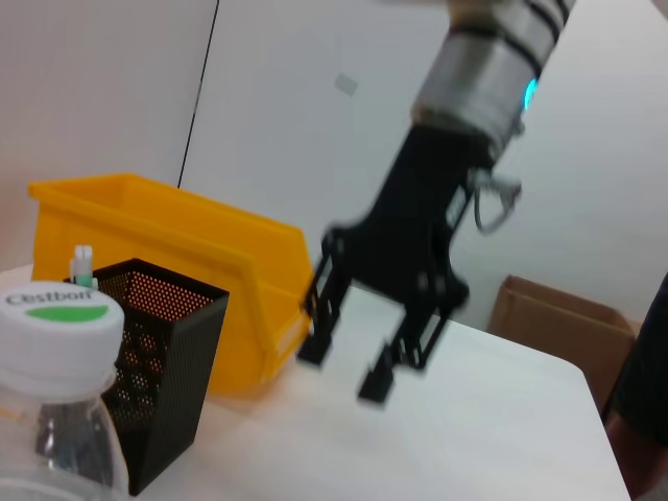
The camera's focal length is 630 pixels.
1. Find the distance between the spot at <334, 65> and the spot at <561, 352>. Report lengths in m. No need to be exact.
1.91
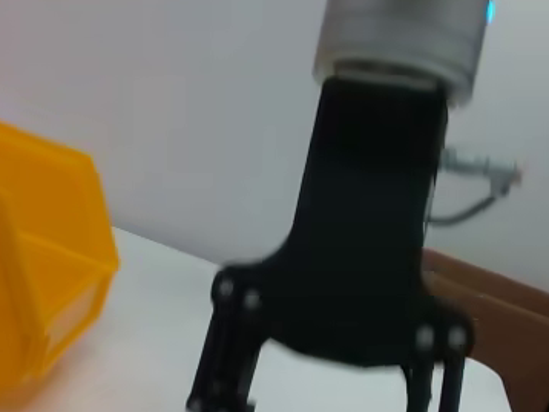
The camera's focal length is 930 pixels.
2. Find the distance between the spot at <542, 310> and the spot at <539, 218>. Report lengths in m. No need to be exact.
0.27
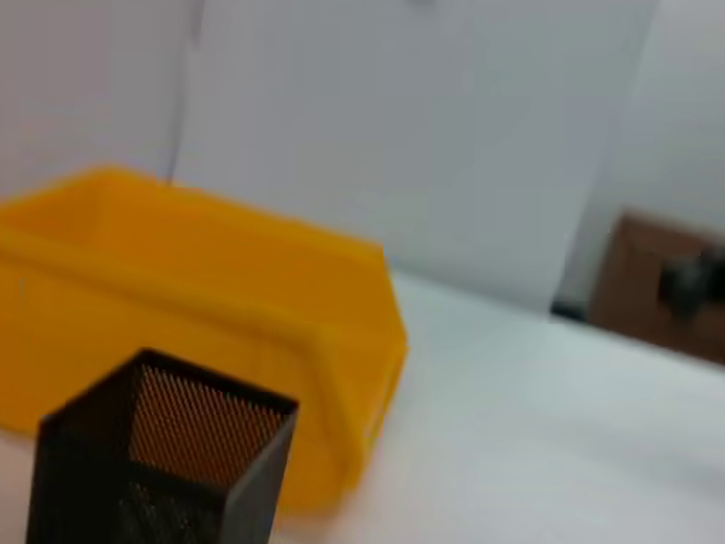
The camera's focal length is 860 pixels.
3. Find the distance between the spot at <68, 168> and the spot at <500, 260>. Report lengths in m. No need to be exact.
0.40
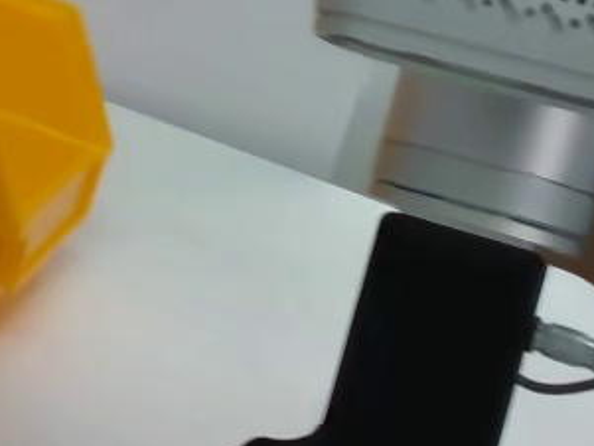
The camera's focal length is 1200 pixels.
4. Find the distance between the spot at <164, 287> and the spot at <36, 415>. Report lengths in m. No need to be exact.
0.15
